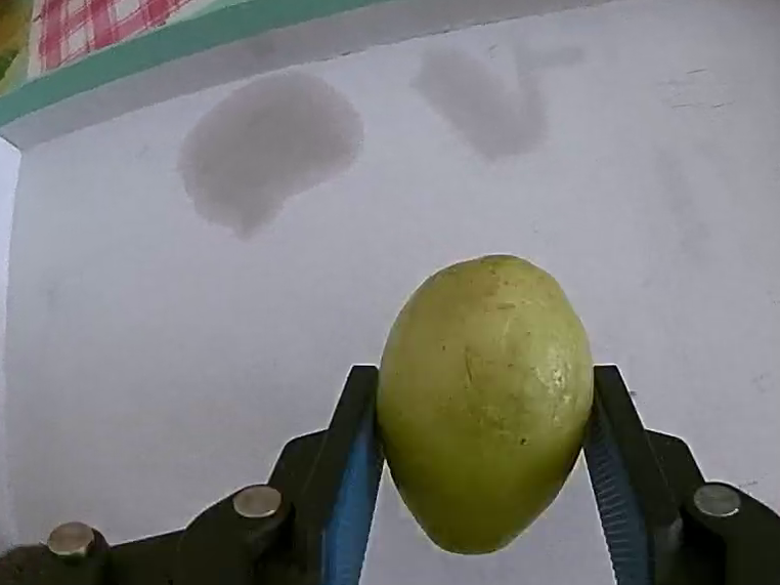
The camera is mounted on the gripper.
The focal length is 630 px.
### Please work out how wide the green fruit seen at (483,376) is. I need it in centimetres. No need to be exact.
~4 cm.

